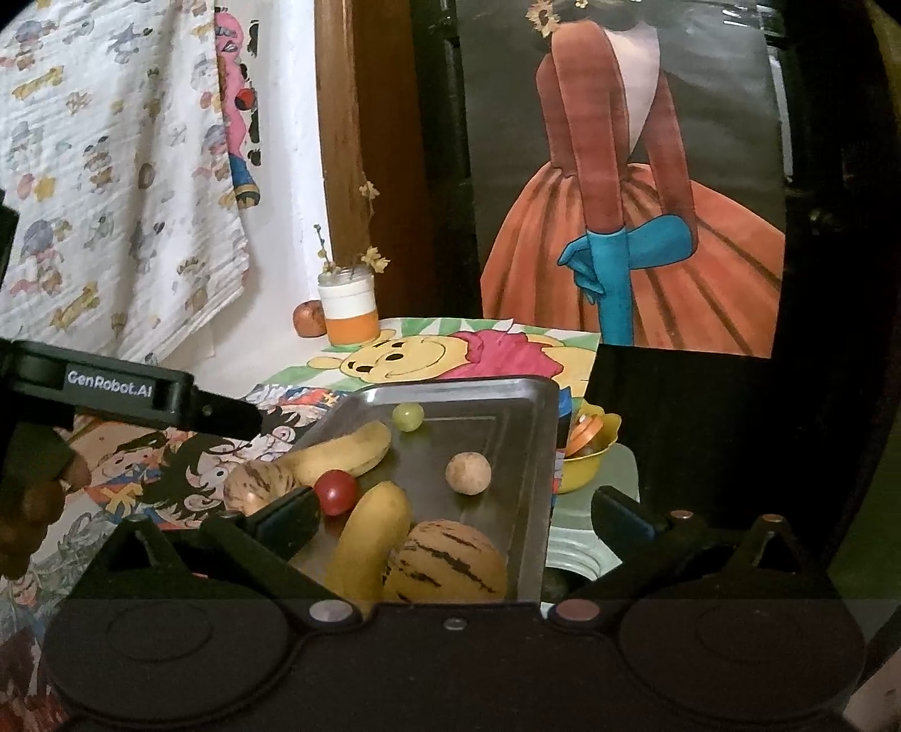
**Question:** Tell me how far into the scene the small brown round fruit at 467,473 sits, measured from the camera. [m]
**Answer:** 0.251m

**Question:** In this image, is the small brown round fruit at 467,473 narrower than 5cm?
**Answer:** Yes

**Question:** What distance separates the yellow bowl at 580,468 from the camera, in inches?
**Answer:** 24.8in

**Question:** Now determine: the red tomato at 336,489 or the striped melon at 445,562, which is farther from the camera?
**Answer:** The red tomato

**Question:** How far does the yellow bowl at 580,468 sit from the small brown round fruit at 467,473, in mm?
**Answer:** 429mm

